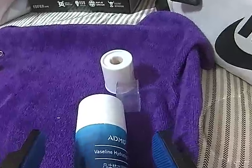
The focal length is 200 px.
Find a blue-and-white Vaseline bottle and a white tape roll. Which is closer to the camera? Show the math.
Blue-and-white Vaseline bottle: pixel (101, 153), depth ≈ 11.2 cm
White tape roll: pixel (117, 69), depth ≈ 16.8 cm
Depths: 11.2 < 16.8
Answer: blue-and-white Vaseline bottle
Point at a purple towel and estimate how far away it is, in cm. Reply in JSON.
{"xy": [36, 88], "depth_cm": 21.4}
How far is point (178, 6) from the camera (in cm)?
18.7
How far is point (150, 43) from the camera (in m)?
0.198
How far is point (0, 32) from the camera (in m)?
0.278
